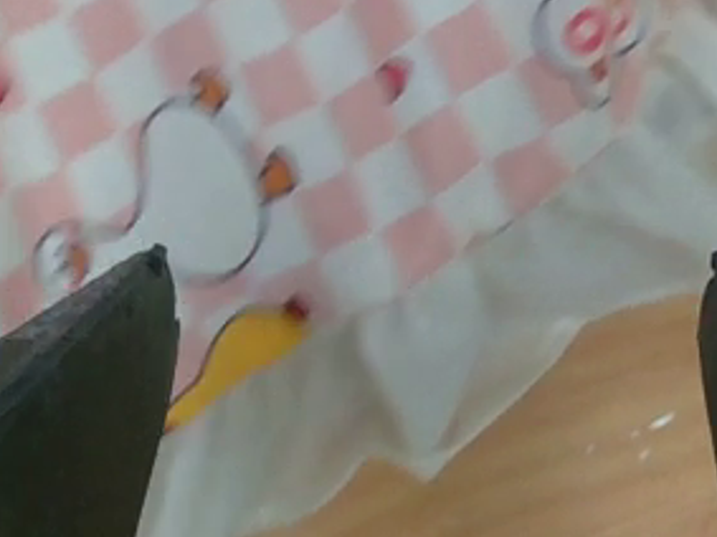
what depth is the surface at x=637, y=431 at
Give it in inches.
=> roughly 14.9 in
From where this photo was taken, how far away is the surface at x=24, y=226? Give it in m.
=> roughly 0.255 m
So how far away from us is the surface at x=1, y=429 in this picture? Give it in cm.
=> roughly 9.3 cm
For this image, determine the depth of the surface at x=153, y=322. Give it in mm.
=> roughly 141 mm
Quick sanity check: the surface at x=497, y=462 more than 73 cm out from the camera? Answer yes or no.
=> no
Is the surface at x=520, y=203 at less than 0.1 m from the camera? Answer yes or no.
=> no
